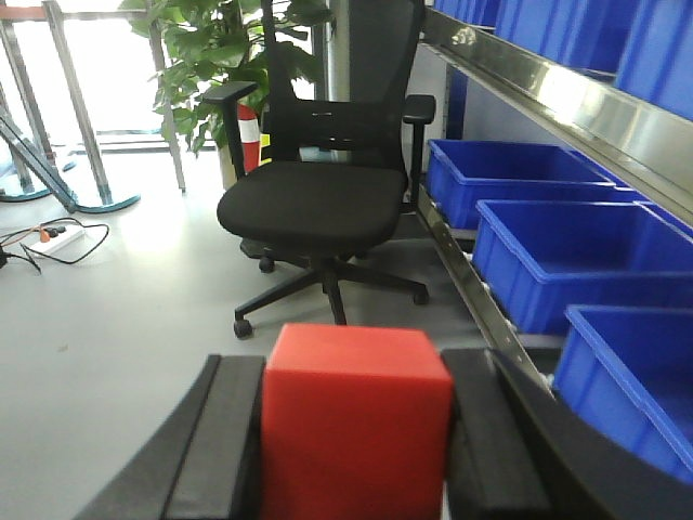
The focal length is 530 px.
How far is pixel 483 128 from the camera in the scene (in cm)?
191.4

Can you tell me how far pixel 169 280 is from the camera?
6.208 feet

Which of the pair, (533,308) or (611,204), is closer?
(533,308)

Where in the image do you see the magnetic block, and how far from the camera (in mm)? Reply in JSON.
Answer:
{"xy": [356, 434], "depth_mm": 89}

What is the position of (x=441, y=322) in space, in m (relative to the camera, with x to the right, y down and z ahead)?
(0.291, 0.253, 1.661)

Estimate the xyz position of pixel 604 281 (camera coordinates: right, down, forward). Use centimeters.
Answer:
(48.8, 7.7, 102.5)

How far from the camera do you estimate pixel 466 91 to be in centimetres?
175.4

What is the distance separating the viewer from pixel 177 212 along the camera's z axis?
237.3 centimetres

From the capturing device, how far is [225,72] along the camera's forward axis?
2127mm

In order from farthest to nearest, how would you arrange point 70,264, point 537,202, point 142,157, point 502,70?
1. point 142,157
2. point 70,264
3. point 537,202
4. point 502,70

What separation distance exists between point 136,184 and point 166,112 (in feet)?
1.73

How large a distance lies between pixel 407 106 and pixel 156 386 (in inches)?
38.72

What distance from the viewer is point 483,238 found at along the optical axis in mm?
1287

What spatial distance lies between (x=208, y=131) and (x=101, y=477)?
156.1cm

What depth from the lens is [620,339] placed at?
0.95 m

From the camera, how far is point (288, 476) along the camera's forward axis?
0.09 metres

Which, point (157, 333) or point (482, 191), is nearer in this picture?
point (482, 191)

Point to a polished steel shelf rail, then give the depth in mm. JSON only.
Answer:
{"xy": [563, 91], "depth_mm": 845}

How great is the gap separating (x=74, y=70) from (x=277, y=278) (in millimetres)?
1209
